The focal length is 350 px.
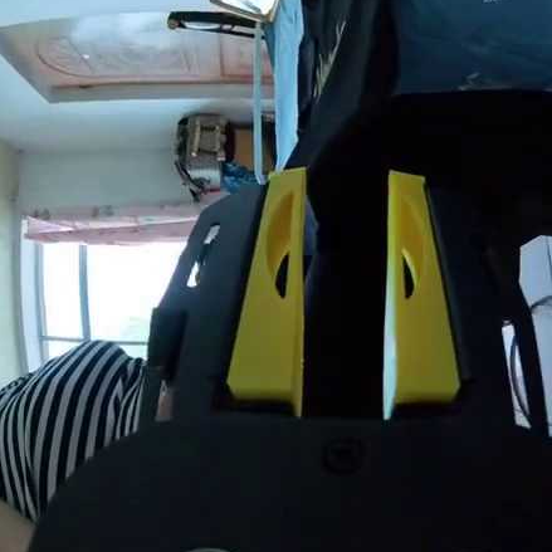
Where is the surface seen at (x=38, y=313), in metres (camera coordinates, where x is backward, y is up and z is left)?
(-4.272, -0.663, 3.161)

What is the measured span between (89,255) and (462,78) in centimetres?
466.9

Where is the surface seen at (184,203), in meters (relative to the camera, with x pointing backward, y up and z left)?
(-4.041, 0.809, 1.090)

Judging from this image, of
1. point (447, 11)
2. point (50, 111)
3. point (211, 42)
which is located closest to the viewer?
point (447, 11)

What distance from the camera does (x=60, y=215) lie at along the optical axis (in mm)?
3933

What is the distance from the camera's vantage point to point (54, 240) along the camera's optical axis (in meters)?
4.00

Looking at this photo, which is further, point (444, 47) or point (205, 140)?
point (205, 140)

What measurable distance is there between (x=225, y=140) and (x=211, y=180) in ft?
1.49

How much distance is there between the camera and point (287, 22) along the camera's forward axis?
3.970ft

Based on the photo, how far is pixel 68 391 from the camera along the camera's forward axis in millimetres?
488

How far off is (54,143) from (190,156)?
2.03 meters

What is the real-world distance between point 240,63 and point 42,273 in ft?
12.29

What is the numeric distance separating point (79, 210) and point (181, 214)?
1297 millimetres

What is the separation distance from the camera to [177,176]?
13.108 ft

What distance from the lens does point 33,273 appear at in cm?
416.6

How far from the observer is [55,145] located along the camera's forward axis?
146.64 inches

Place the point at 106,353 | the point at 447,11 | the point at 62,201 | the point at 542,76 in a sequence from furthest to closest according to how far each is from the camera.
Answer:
the point at 62,201 > the point at 106,353 > the point at 542,76 > the point at 447,11

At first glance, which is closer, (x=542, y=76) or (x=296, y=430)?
(x=296, y=430)

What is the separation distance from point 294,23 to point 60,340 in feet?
15.64

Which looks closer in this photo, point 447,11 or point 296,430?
point 296,430

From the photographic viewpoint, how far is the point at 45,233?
4.02m

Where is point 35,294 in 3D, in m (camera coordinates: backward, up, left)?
(-4.224, -0.419, 3.172)

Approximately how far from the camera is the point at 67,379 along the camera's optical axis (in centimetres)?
50.9
